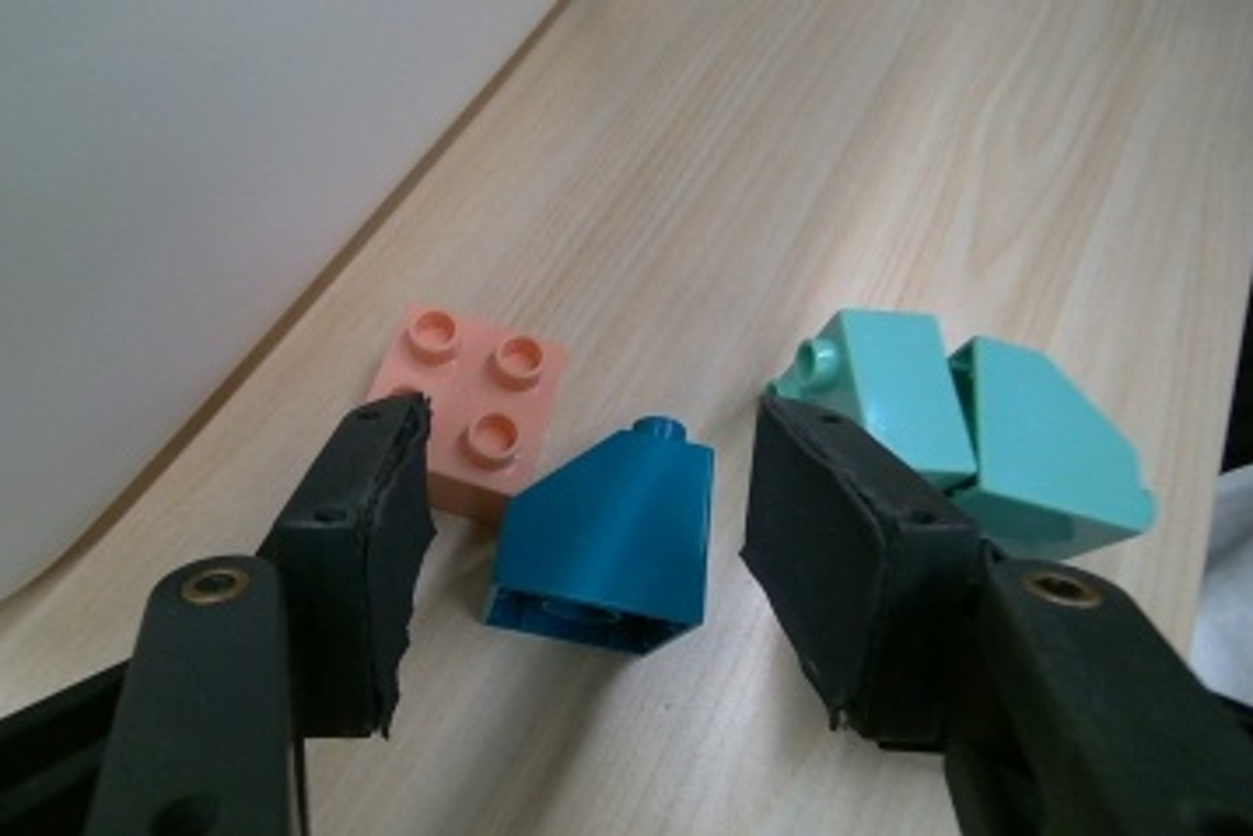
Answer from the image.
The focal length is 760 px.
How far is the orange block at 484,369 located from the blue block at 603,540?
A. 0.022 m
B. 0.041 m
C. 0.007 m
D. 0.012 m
B
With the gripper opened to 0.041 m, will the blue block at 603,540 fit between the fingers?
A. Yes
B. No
A
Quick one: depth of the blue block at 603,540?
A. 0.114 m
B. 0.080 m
A
